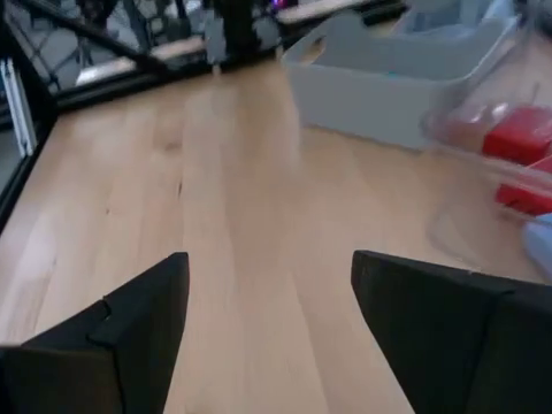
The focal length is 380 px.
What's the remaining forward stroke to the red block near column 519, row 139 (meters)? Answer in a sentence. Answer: Counting only the direction the gripper points, the red block near column 519, row 139 is ahead of the jaw tips by 0.218m.
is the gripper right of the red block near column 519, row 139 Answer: Nope.
